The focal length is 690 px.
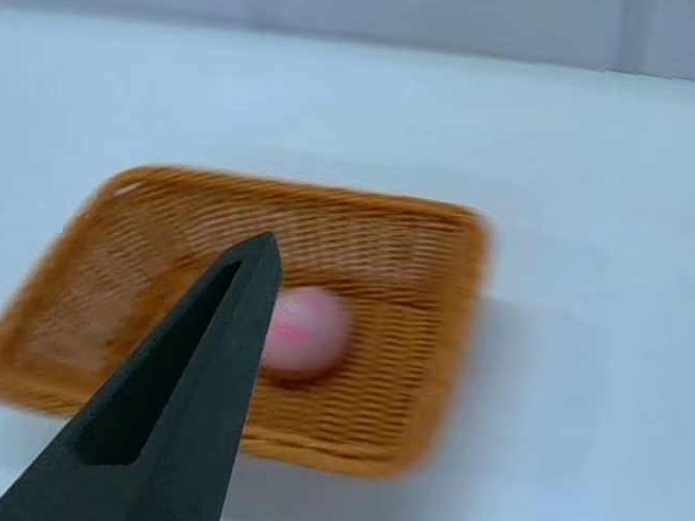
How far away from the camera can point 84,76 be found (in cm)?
80.9

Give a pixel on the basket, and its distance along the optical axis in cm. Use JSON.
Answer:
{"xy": [141, 244], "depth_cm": 56.2}

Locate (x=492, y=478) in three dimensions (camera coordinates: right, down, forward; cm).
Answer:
(9.0, 13.6, 41.5)

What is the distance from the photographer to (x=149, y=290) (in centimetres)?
56.5

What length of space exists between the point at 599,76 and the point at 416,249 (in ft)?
0.960

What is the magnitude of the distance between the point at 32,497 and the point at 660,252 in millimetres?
496

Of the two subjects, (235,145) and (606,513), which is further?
(235,145)

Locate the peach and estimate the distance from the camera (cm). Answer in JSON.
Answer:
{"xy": [309, 329], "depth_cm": 46.6}

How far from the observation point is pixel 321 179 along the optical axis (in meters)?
0.618

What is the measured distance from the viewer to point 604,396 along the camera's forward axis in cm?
43.1

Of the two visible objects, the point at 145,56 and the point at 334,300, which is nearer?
the point at 334,300

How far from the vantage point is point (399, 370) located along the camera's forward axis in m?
0.477

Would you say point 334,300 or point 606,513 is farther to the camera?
point 334,300

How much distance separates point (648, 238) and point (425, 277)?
7.05 inches

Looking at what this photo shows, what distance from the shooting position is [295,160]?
646 millimetres

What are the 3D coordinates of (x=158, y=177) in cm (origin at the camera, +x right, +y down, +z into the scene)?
(-13.8, -6.2, 55.0)

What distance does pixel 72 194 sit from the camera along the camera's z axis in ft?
2.222

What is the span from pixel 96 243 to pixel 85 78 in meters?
0.345

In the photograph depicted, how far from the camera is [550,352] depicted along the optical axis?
1.513ft
